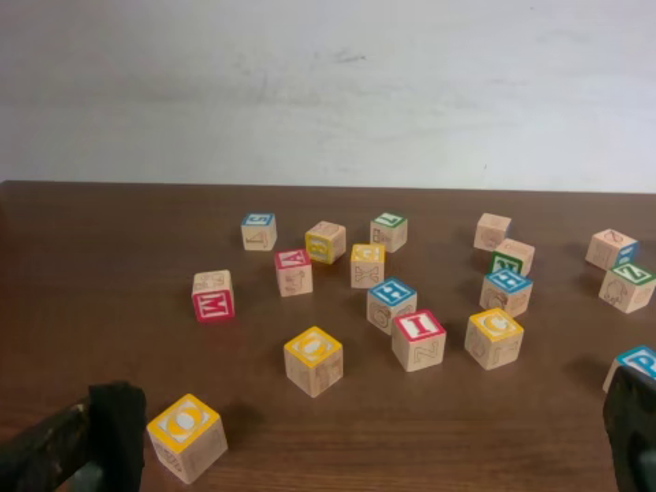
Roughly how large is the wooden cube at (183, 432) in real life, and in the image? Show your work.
Real span ≈ 4.1 cm
Opposite edges: (164, 412), (212, 462)
Apparent span = √((212 - 164)² + (462 - 412)²) = 69 px
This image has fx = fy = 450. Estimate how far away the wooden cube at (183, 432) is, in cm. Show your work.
Distance from the camera = focal length · real span / apparent span = 450 · 4.1 / 69 = 26.7 cm
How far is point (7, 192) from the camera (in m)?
0.621
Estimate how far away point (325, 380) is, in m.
0.310
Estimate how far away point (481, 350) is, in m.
0.331
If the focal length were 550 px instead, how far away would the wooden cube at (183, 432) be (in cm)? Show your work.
Distance from the camera = focal length · real span / apparent span = 550 · 4.1 / 69 = 32.7 cm
